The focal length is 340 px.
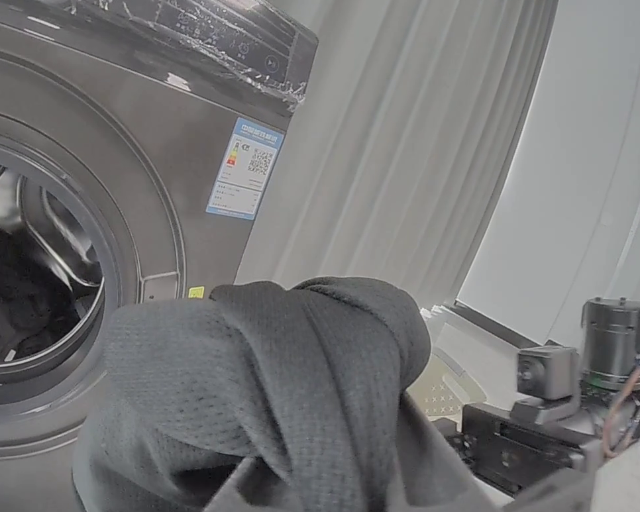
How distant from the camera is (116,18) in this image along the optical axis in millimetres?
215

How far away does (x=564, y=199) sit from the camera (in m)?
1.996

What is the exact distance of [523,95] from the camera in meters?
1.892

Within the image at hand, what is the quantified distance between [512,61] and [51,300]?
7.286 ft

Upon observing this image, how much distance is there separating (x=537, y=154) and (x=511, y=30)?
97.5 centimetres

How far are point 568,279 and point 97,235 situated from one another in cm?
254.0

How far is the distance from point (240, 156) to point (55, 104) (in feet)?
0.625

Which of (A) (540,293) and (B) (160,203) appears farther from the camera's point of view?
(A) (540,293)

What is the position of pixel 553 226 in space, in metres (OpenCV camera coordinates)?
(1.590, -0.152, 2.052)

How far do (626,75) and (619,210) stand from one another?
0.969 meters

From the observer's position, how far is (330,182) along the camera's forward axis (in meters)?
1.080

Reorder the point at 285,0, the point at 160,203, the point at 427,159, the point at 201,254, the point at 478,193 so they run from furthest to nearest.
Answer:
the point at 478,193 → the point at 427,159 → the point at 285,0 → the point at 201,254 → the point at 160,203

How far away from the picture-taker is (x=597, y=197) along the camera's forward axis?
186.0 centimetres

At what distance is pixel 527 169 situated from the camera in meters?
2.140

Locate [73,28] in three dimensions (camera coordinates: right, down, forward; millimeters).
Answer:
(-203, -172, 204)

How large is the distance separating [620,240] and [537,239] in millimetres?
572

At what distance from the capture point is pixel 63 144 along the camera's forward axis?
25.3 centimetres

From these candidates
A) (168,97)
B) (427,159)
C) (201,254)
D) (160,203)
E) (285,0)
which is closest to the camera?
(168,97)

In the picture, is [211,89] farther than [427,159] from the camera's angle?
No

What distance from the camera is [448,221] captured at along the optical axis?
1.798 meters

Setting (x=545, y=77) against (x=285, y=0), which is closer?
(x=285, y=0)

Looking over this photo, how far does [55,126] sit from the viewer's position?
0.241 metres

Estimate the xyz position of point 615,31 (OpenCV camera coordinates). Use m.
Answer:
(2.132, -1.525, 1.598)
